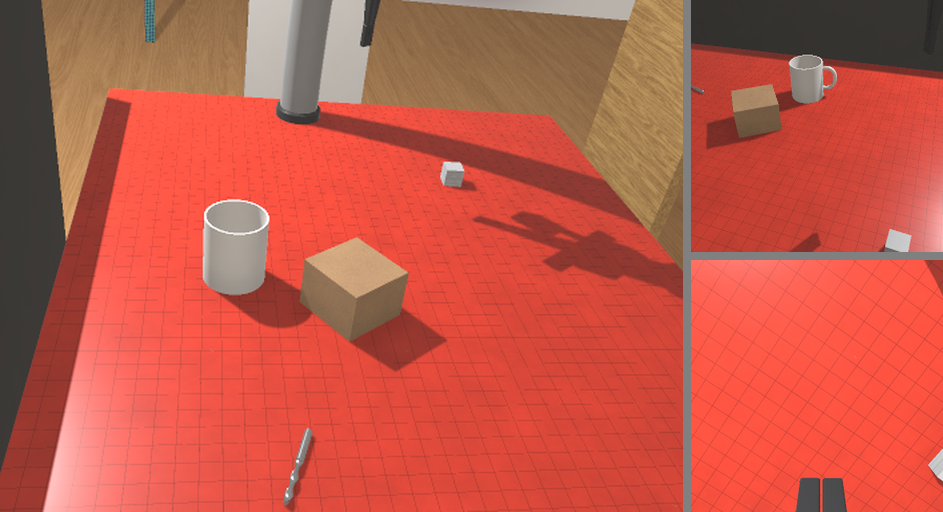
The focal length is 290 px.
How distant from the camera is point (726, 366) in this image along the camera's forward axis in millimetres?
368

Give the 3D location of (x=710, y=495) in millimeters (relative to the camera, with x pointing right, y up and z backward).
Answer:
(-146, -149, -403)

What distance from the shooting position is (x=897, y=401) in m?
0.374

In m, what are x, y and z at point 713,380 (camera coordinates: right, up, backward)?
(-0.131, 0.007, -0.372)

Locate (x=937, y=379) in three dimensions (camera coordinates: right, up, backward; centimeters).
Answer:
(15.2, 0.9, -36.8)

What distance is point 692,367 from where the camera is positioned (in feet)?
1.210

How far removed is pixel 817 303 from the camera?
0.352m

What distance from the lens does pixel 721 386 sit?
373mm

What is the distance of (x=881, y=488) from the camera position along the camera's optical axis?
0.398 m

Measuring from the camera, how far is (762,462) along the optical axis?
39.3cm

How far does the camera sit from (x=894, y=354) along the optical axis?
1.190 feet

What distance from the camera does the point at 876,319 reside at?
13.97 inches
